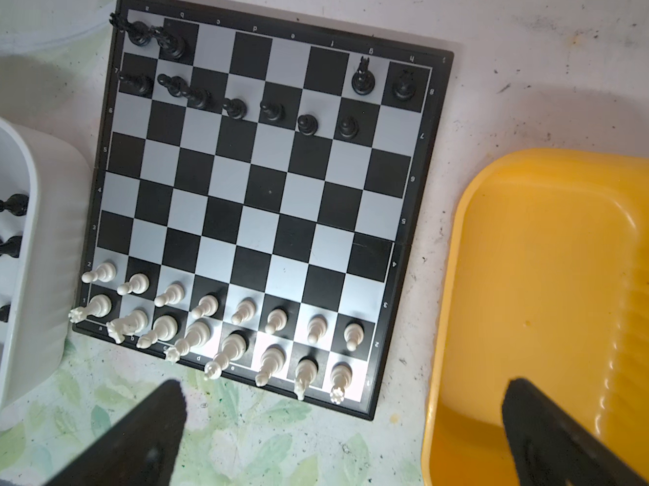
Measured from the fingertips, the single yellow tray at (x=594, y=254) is two hundred fifty-six millimetres away.
